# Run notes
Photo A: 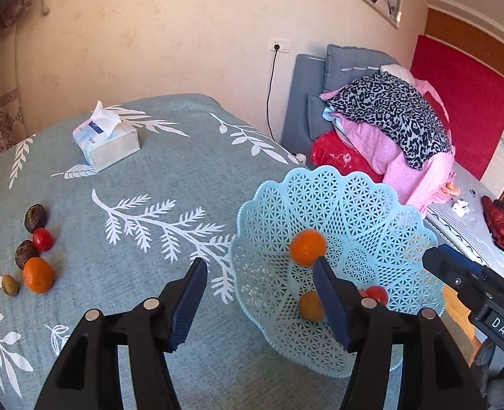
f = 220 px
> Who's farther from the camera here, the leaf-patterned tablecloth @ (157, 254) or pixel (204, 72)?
pixel (204, 72)
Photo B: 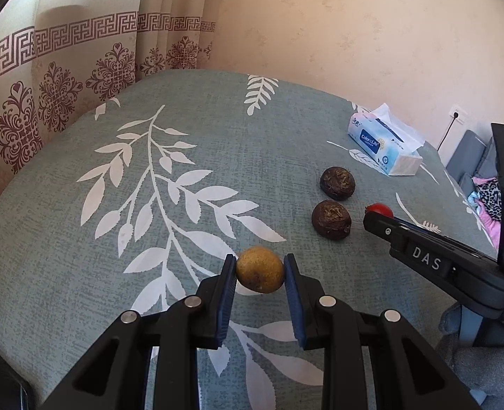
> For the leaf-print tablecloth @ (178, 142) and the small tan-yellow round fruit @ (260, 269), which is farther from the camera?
leaf-print tablecloth
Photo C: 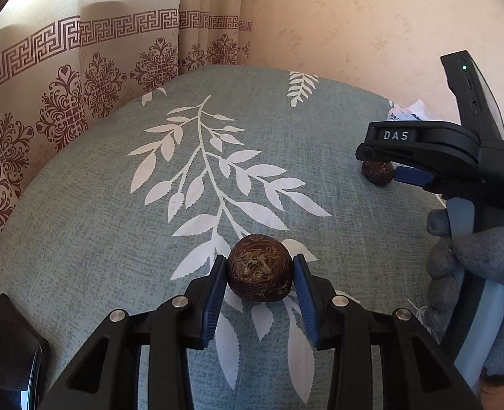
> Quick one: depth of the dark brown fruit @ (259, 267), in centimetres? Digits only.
11
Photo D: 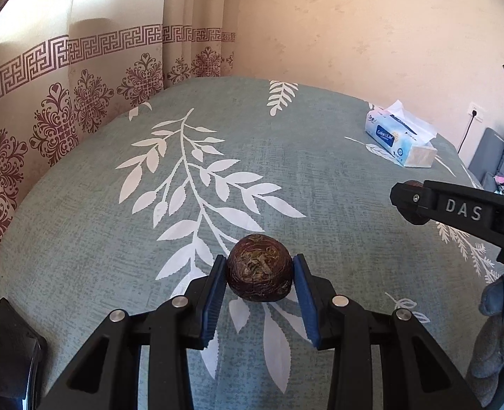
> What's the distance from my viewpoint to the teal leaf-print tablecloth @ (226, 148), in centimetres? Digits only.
26
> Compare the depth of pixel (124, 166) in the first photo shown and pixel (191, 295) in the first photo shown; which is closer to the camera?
pixel (191, 295) in the first photo shown
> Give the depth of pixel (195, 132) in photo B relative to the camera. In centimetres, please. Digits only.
26
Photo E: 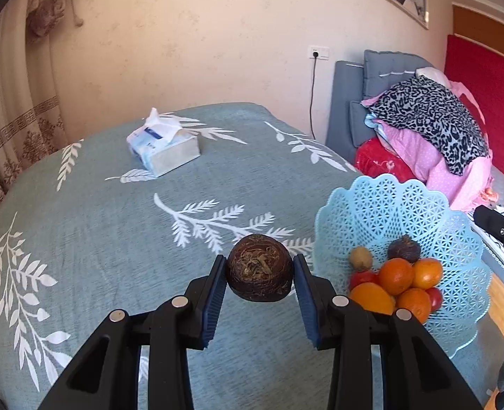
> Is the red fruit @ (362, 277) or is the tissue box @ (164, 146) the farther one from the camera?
tissue box
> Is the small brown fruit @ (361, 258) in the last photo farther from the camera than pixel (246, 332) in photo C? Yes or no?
Yes
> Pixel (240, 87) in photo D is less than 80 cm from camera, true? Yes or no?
Yes
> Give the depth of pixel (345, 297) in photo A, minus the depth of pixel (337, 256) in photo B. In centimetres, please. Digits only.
-10
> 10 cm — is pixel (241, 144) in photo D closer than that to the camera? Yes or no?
No
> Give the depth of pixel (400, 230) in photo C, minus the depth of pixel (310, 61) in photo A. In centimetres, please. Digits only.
-106
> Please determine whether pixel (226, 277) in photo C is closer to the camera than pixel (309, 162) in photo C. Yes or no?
Yes
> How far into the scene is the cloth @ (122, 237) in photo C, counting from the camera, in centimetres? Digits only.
14
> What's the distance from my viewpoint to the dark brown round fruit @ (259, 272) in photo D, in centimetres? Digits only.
10
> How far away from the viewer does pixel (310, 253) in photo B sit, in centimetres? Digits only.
17
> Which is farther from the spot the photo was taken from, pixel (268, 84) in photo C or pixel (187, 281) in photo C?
pixel (268, 84) in photo C
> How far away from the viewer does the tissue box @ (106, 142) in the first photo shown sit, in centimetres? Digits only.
27
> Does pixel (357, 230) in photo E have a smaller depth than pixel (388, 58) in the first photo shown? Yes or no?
Yes
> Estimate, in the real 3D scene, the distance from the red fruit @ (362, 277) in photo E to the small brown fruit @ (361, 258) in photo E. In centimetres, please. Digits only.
2
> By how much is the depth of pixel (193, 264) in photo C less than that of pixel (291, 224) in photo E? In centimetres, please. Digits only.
12
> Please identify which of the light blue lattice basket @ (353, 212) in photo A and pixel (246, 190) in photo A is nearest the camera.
light blue lattice basket @ (353, 212) in photo A
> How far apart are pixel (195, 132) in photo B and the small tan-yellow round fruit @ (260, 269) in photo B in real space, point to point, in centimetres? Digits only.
21
